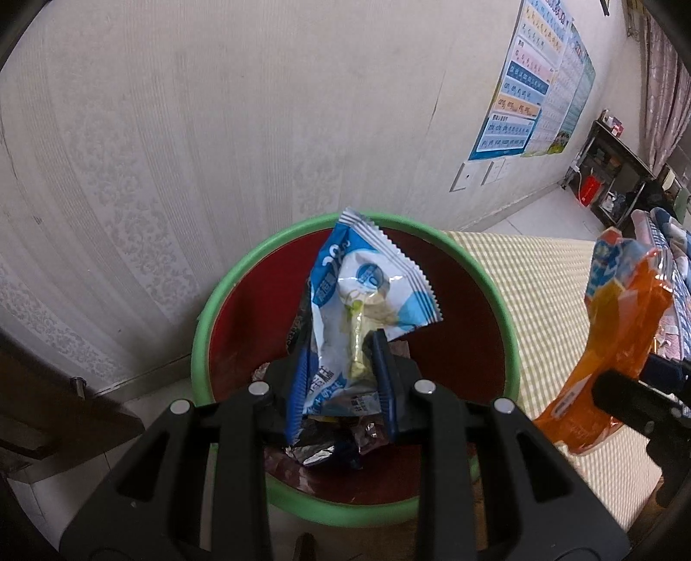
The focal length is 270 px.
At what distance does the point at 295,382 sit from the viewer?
8.4 cm

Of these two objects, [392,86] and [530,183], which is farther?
[530,183]

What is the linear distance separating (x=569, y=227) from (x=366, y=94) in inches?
69.79

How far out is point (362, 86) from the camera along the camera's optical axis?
287 mm

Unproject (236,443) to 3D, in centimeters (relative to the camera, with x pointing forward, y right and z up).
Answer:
(5.4, -2.8, -4.4)

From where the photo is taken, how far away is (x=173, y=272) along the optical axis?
34.1 centimetres

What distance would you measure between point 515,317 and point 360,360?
0.696 ft

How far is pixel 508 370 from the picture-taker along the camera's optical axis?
165mm

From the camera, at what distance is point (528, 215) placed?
121.9cm

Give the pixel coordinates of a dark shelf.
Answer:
[613, 173]

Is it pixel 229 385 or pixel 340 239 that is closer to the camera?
pixel 340 239

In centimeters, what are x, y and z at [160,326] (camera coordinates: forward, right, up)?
(39.6, -33.6, -9.9)

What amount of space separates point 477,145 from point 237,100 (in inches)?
21.99

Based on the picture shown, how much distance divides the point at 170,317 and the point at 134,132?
0.331 m

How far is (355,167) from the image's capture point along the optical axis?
0.397 metres

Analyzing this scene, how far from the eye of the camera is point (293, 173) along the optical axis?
0.343 meters

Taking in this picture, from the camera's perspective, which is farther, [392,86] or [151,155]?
[392,86]

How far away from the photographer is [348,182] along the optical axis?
1.367ft
